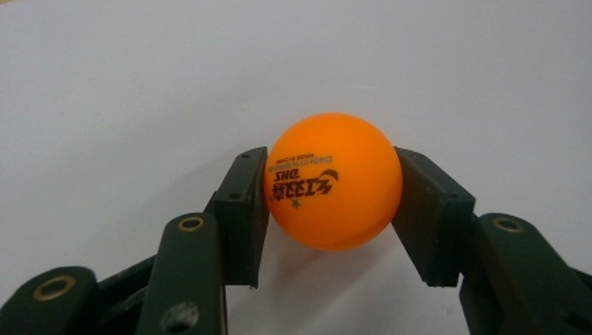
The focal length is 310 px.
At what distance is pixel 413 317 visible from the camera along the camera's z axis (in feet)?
0.351

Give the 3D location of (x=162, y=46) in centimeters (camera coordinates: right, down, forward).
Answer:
(-7.0, -6.4, 16.1)

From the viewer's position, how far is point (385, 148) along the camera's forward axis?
87 millimetres

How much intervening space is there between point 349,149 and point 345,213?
17mm

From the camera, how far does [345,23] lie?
179 mm

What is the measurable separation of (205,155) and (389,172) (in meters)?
0.080

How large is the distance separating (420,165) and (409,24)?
0.131 meters

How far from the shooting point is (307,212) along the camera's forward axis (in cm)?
8.1

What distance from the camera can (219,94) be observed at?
0.148 m

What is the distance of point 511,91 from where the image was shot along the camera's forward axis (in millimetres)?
162

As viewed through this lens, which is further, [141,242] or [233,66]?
[233,66]

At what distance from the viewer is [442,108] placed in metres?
0.154

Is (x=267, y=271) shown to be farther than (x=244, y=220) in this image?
Yes

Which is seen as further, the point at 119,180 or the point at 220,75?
the point at 220,75

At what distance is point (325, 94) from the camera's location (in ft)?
0.501

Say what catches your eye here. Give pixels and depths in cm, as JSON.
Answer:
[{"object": "orange ping-pong ball", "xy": [334, 182], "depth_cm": 7.9}]

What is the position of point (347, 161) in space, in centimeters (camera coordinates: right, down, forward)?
(1.3, -0.2, 8.1)

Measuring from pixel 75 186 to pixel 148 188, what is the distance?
2.9cm
